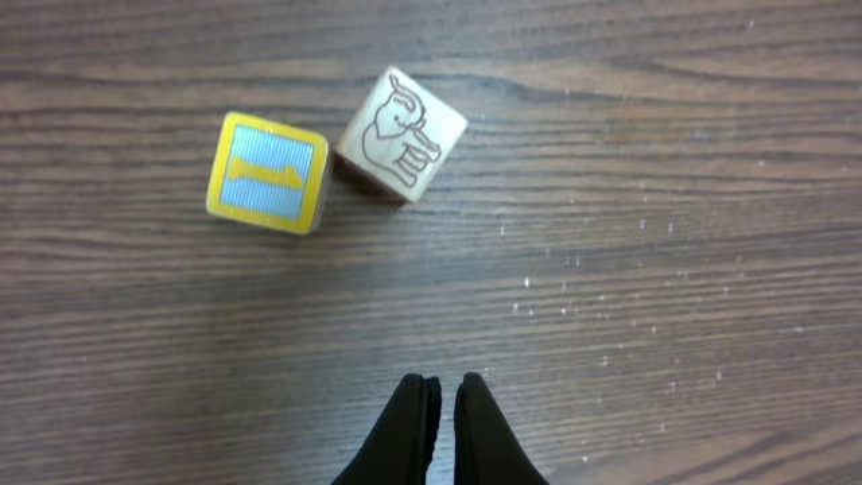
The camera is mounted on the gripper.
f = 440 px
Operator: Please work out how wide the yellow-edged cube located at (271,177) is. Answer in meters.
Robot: 0.032 m
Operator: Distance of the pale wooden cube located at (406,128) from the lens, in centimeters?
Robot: 13.0 cm
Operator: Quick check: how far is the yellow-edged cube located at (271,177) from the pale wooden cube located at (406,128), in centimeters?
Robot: 4.1 cm
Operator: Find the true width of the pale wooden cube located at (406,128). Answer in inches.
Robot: 1.1 in
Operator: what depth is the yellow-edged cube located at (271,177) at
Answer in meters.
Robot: 0.126 m
